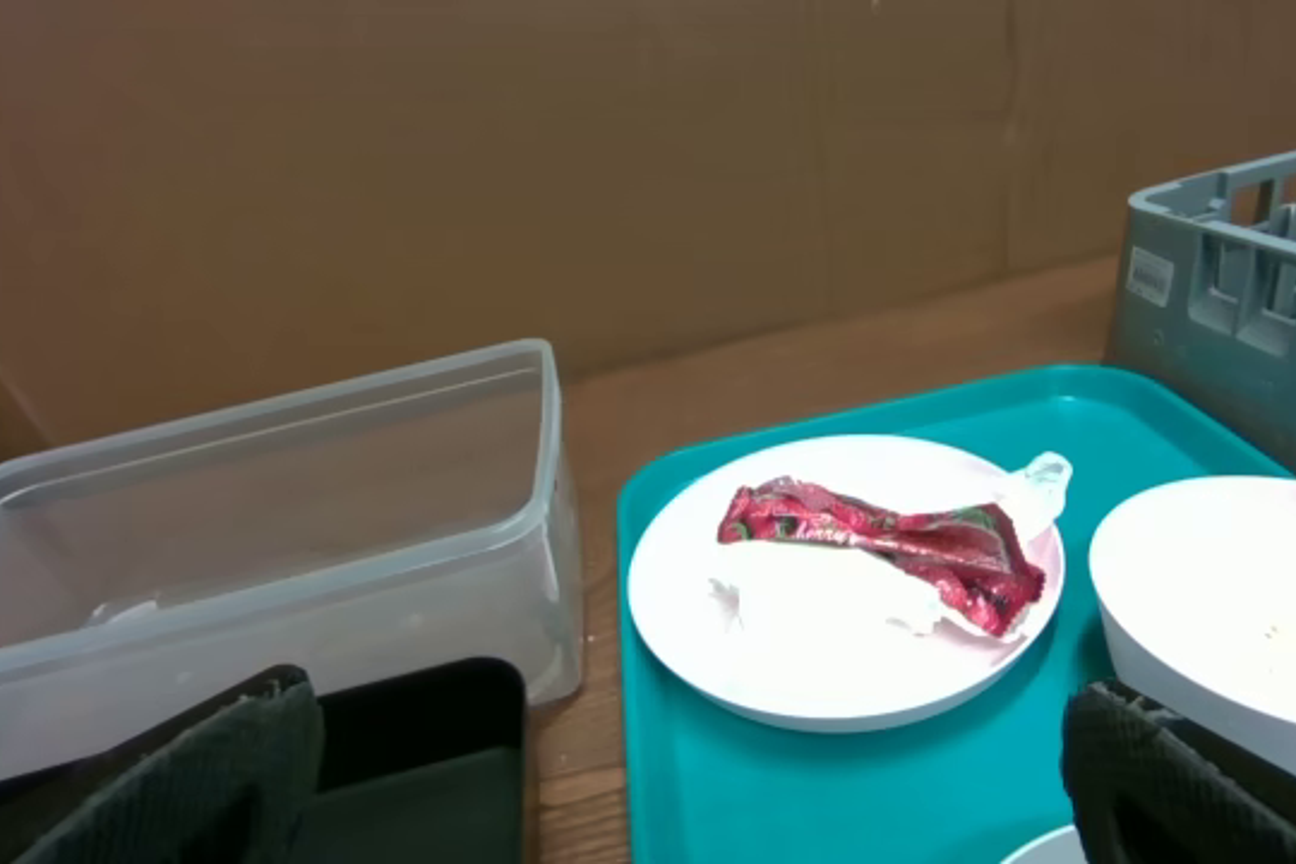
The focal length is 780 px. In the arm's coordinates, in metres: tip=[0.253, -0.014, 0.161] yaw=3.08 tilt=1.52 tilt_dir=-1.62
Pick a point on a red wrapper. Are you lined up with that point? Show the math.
Red wrapper: at (951, 548)
Going straight down, the gripper lands: below the image
Gap right in the image ≈ 0.079 m
Gap up in the image ≈ 0.178 m
Image right, in the arm's axes = (cos(yaw), sin(yaw)) = (cos(3.08), sin(3.08)) = (-0.998, 0.062)
Image up, in the arm's axes = (-sin(yaw), cos(yaw)) = (-0.062, -0.998)
Move = gap right * image right + gap up * image up = 0.079 * (-0.998, 0.062) + 0.178 * (-0.062, -0.998) = (-0.090, -0.173) m
New position = tip + move = (0.253, -0.014) + (-0.090, -0.173) = (0.163, -0.187) m
Distance to move = sqrt((-0.090)^2 + (-0.173)^2) = 0.195 m
Lined up (within 0.02 m)? 0.195 >= 0.02, so no
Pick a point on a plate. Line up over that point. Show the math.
Plate: at (814, 682)
Going straight down, the gripper lands: below the image
Gap right in the image ≈ 0.018 m
Gap up in the image ≈ 0.149 m
Image right, in the arm's axes = (cos(yaw), sin(yaw)) = (cos(3.08), sin(3.08)) = (-0.998, 0.062)
Image up, in the arm's axes = (-sin(yaw), cos(yaw)) = (-0.062, -0.998)
Move = gap right * image right + gap up * image up = 0.018 * (-0.998, 0.062) + 0.149 * (-0.062, -0.998) = (-0.027, -0.148) m
New position = tip + move = (0.253, -0.014) + (-0.027, -0.148) = (0.226, -0.162) m
Distance to move = sqrt((-0.027)^2 + (-0.148)^2) = 0.150 m
Lined up to begin with (within 0.02 m)? 0.150 >= 0.02, so no
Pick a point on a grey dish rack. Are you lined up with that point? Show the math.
Grey dish rack: at (1287, 308)
Going straight down, the gripper lands: below the image
Gap right in the image ≈ 0.258 m
Gap up in the image ≈ 0.271 m
Image right, in the arm's axes = (cos(yaw), sin(yaw)) = (cos(3.08), sin(3.08)) = (-0.998, 0.062)
Image up, in the arm's axes = (-sin(yaw), cos(yaw)) = (-0.062, -0.998)
Move = gap right * image right + gap up * image up = 0.258 * (-0.998, 0.062) + 0.271 * (-0.062, -0.998) = (-0.274, -0.254) m
New position = tip + move = (0.253, -0.014) + (-0.274, -0.254) = (-0.021, -0.268) m
Distance to move = sqrt((-0.274)^2 + (-0.254)^2) = 0.374 m
Lined up (within 0.02 m)? 0.374 >= 0.02, so no
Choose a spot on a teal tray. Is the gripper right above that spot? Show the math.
Teal tray: at (937, 790)
Going straight down, the gripper lands: below the image
Gap right in the image ≈ 0.053 m
Gap up in the image ≈ 0.102 m
Image right, in the arm's axes = (cos(yaw), sin(yaw)) = (cos(3.08), sin(3.08)) = (-0.998, 0.062)
Image up, in the arm's axes = (-sin(yaw), cos(yaw)) = (-0.062, -0.998)
Move = gap right * image right + gap up * image up = 0.053 * (-0.998, 0.062) + 0.102 * (-0.062, -0.998) = (-0.059, -0.099) m
New position = tip + move = (0.253, -0.014) + (-0.059, -0.099) = (0.194, -0.113) m
Distance to move = sqrt((-0.059)^2 + (-0.099)^2) = 0.115 m
Lined up (within 0.02 m)? 0.115 >= 0.02, so no
